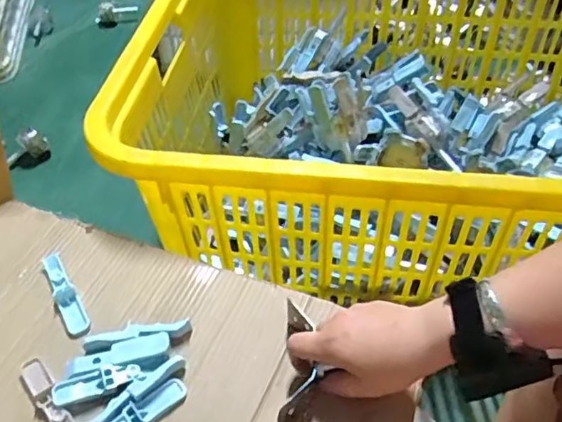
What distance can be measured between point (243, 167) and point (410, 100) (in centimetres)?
44.2

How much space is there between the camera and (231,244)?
0.72 meters

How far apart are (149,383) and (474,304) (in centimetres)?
27.9

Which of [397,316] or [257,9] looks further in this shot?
[257,9]

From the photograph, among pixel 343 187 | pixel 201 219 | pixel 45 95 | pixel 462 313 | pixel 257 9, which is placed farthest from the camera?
pixel 45 95

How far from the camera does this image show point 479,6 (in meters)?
1.55

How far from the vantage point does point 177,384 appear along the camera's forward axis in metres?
0.48

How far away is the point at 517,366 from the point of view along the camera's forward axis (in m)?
0.41

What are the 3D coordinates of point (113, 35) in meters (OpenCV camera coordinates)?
(-0.508, -0.531, 1.672)

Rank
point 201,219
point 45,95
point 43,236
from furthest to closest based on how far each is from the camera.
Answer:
point 45,95
point 201,219
point 43,236

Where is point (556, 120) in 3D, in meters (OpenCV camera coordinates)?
(0.507, -0.167, 1.013)

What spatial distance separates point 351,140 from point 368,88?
0.23 m

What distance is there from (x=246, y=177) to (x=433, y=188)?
18.6 cm

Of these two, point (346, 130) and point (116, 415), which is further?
point (346, 130)

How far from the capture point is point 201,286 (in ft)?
1.85

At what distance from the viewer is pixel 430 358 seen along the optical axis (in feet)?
1.30

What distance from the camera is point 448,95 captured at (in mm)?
922

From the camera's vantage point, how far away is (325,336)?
1.444 ft

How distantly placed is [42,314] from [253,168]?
10.14 inches

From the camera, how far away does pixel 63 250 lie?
1.961 feet

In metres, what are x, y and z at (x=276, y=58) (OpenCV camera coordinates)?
(-0.011, -0.333, 1.202)

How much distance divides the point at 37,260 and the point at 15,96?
1.04 metres
